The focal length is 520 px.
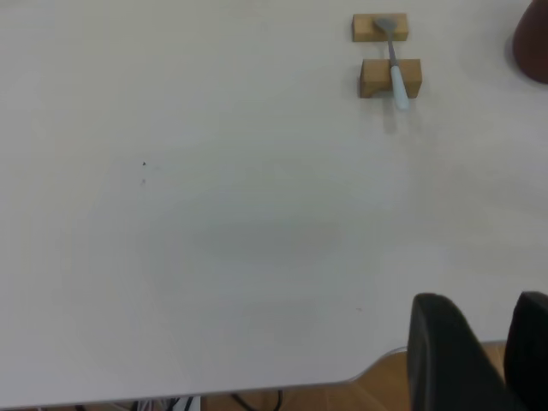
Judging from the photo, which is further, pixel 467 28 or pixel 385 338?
pixel 467 28

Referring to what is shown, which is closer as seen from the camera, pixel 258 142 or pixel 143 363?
pixel 143 363

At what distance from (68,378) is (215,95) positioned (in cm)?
32.9

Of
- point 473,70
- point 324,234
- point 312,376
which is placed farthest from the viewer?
point 473,70

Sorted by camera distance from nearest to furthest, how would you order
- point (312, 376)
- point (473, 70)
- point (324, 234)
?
point (312, 376) < point (324, 234) < point (473, 70)

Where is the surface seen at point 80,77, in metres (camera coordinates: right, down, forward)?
(-0.231, -0.156, 0.615)

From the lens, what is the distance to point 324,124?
576mm

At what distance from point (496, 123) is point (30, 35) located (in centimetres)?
55.6

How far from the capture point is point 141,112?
0.590 m

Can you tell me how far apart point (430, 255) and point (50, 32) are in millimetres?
519

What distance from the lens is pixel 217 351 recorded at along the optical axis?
0.469m

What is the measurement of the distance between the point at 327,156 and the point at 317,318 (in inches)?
6.91

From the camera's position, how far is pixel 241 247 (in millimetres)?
513

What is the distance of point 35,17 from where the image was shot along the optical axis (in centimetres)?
66.1

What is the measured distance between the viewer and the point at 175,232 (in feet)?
1.713

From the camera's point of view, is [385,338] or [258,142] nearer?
[385,338]

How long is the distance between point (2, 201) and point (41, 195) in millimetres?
40

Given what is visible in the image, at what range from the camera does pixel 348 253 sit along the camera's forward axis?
0.507 metres

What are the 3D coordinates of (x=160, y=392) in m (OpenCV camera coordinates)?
(-0.102, 0.156, 0.455)

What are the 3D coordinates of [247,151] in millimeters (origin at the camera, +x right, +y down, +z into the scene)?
(-35, -64, 562)

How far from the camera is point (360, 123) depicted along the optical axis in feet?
1.886

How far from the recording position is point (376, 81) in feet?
1.855

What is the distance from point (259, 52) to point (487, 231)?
32.7 centimetres
